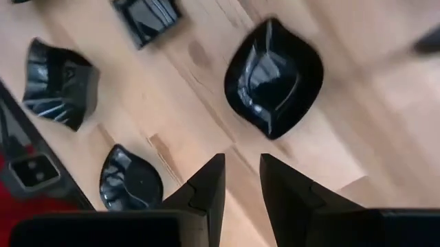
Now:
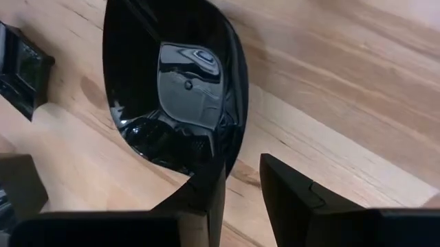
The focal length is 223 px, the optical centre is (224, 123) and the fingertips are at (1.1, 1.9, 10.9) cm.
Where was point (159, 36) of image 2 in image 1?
[269, 47]
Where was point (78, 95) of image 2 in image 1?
[183, 50]
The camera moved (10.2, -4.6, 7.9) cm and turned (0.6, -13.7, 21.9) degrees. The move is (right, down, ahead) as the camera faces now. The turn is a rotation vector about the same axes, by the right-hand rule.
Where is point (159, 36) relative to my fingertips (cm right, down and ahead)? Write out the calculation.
Match in image 1: (269, 47)
Lens distortion: small
Without the rotation = (269, 47) rotated by (-0.6, 13.7, -21.9) degrees = (292, 22)
Shift in x = 292 - 159 = 133 px
Pixels from centre = 292 - 224 = 68 px
Depth = (focal length · move right - pixels from centre · move ahead) / shift = (223 · 10.2 - 68 · 7.9) / 133 = (2274.6 - 537.2) / 133 = 1737.4 / 133 = 13.1 cm
Right of the camera = (x - centre x) · depth / focal length = (159 - 224) · 13.1 / 223 = -3.8 cm
Down from the camera = (y - centre y) · depth / focal length = (36 - 123) · 13.1 / 223 = -5.1 cm
From the fingertips = (right, down, depth) - fingertips = (-3.8, -5.1, 13.1) - (1.1, 1.9, 10.9) = (-4.9, -7.0, 2.2) cm
If I closed now, would that point be between the fingertips? no
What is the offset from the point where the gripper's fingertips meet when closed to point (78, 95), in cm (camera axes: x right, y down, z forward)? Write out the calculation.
Match in image 1: (183, 50)
Lens distortion: small
Without the rotation = (183, 50) rotated by (-0.6, 13.7, -21.9) degrees = (213, 65)
Shift in x = 213 - 78 = 135 px
Pixels from centre = 213 - 224 = -11 px
Depth = (focal length · move right - pixels from centre · move ahead) / shift = (223 · 10.2 - (-11) · 7.9) / 135 = (2274.6 - (-86.9)) / 135 = 2361.5 / 135 = 17.5 cm
Right of the camera = (x - centre x) · depth / focal length = (78 - 224) · 17.5 / 223 = -11.5 cm
Down from the camera = (y - centre y) · depth / focal length = (95 - 123) · 17.5 / 223 = -2.2 cm
From the fingertips = (right, down, depth) - fingertips = (-11.5, -2.2, 17.5) - (1.1, 1.9, 10.9) = (-12.6, -4.1, 6.6) cm
If I closed now, would that point be between the fingertips? no
